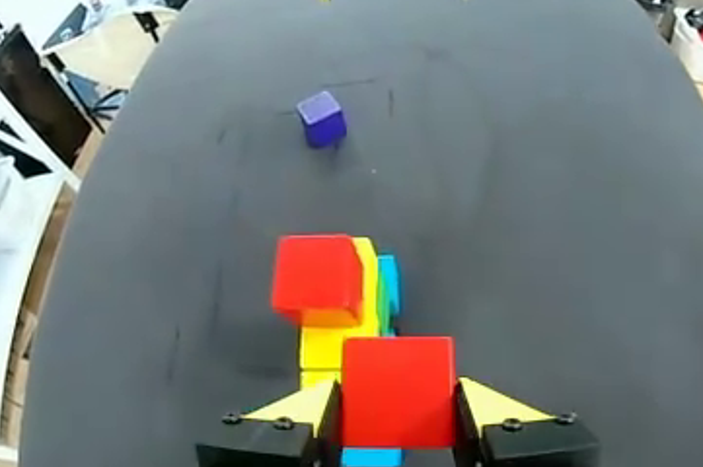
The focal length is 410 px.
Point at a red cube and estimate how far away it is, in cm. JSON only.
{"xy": [398, 376], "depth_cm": 10.5}
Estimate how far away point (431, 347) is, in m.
0.11
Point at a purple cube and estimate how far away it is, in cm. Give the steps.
Location: (320, 111)
Edge pixels: (315, 95), (329, 144)
Size in pixels = sqrt((329 - 315)**2 + (144 - 95)**2) = 51 px
Physical size ~ 4.3 cm
Distance = focal length * physical size / size in pixels = 410 * 4.3 / 51 = 34.6 cm
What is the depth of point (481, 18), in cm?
42.2
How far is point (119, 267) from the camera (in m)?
0.30
